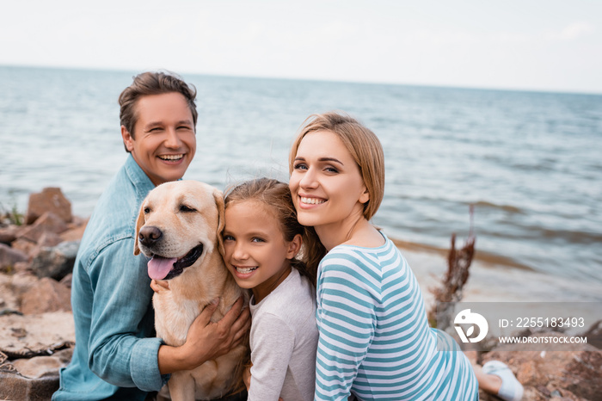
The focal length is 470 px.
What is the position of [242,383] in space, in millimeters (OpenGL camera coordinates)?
(-377, -1187, -3037)

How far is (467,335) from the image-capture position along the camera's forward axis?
4.88 metres

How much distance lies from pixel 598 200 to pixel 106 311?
14.0 m

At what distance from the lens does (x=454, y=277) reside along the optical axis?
5578 mm

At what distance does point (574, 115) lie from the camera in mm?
47844

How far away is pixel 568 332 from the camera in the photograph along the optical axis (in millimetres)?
5203

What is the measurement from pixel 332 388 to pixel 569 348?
3154 mm

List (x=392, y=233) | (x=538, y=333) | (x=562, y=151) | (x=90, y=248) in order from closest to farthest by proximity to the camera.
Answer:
(x=90, y=248) → (x=538, y=333) → (x=392, y=233) → (x=562, y=151)

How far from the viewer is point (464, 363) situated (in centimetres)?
285

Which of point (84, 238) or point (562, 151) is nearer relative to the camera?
point (84, 238)

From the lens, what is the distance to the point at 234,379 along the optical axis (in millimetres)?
2994

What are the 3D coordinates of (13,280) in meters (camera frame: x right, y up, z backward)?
(-3.51, -0.97, -5.70)

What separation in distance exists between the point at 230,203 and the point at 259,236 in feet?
0.94

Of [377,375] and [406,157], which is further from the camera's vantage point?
[406,157]

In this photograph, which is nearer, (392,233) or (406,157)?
(392,233)

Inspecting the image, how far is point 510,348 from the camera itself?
180 inches

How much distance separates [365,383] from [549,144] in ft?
83.5

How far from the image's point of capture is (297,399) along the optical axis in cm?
264

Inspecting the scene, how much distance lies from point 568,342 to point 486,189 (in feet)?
33.4

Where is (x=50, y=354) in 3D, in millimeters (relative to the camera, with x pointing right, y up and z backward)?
(-2119, -1298, -3951)

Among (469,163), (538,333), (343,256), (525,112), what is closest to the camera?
(343,256)

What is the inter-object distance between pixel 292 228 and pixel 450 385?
126cm

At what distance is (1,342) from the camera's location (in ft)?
13.3
